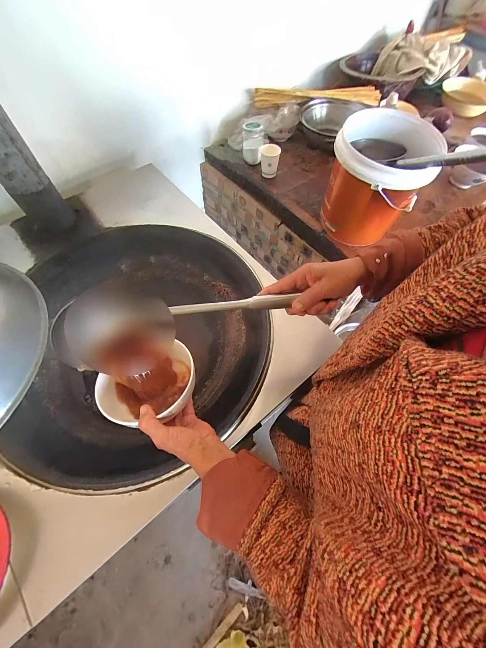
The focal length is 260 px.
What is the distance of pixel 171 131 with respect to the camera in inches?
35.73

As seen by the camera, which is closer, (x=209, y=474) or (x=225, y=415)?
(x=209, y=474)

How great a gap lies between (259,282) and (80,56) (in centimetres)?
61.3

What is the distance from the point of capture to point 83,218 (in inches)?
28.80

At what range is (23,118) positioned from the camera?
720mm

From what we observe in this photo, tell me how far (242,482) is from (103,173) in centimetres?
98.5

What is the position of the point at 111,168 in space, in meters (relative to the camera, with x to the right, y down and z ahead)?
(-0.424, -0.507, 0.855)

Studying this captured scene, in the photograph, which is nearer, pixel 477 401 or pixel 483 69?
pixel 477 401

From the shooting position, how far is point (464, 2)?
1305mm

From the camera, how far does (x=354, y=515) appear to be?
0.670 ft

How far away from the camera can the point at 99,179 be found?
2.814ft

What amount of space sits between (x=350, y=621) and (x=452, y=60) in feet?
6.094

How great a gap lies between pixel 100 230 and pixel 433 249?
2.548ft

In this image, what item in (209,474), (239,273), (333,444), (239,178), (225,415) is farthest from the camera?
(239,178)

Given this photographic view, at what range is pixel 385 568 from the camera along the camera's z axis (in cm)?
14.6

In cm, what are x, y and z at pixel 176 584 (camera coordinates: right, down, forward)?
(-23.5, 92.8, 93.7)

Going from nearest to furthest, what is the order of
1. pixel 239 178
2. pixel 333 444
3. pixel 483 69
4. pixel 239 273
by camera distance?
pixel 333 444, pixel 239 273, pixel 239 178, pixel 483 69

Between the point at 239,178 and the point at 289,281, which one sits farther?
the point at 239,178

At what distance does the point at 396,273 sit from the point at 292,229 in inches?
24.20

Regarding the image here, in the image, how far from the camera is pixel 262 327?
23.70 inches

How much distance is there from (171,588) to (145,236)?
1.200 meters

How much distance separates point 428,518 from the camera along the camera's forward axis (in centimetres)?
13.6

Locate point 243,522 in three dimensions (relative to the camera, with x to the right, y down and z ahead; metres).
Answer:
(0.001, 0.239, 0.315)
